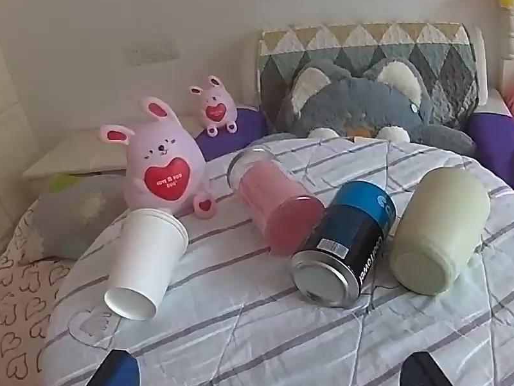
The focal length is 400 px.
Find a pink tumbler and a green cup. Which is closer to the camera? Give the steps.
Pink tumbler: at (279, 206), depth ~ 37.6 cm
Green cup: at (441, 232), depth ~ 30.2 cm
Depths: 30.2 < 37.6
Answer: green cup
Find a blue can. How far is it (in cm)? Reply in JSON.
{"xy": [344, 248], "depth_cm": 31.4}
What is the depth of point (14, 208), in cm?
184.3
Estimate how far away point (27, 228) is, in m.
1.424
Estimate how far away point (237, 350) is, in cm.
32.3
